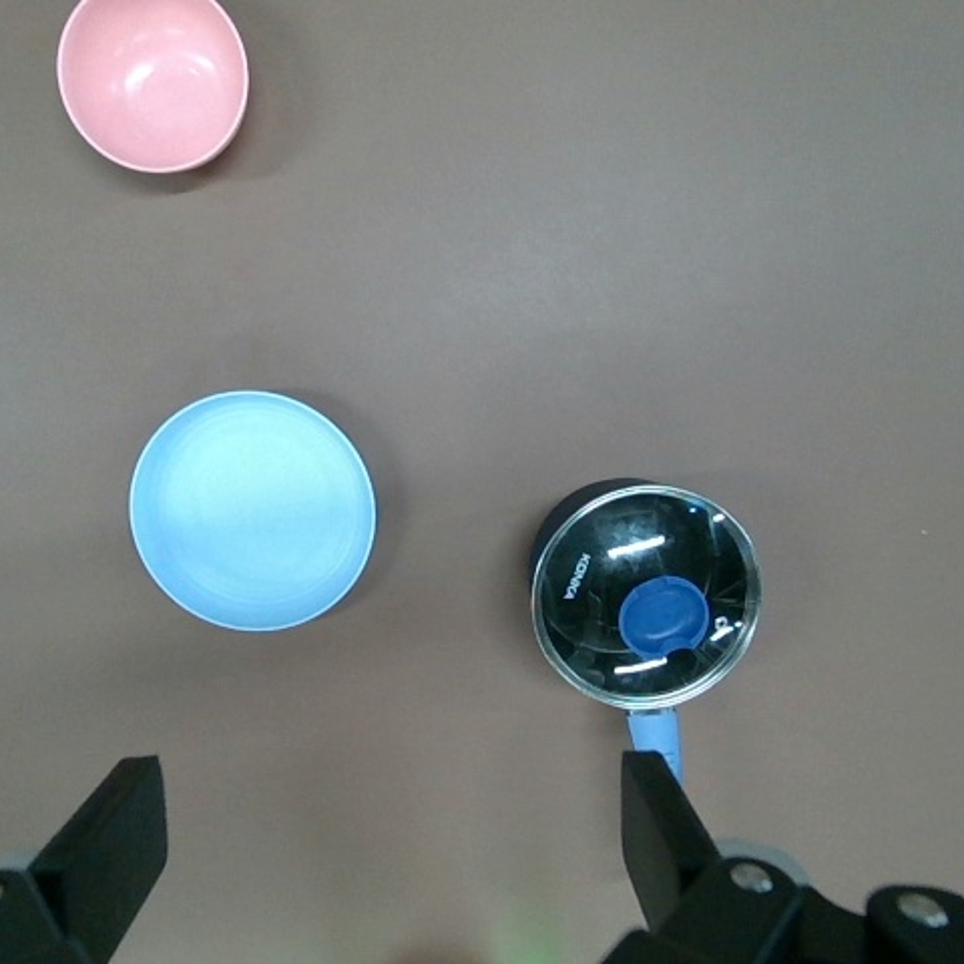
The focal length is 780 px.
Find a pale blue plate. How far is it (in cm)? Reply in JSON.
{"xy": [252, 511], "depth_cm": 65.4}
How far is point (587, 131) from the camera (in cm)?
60.8
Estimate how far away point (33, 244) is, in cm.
62.4
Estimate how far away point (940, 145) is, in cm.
60.6
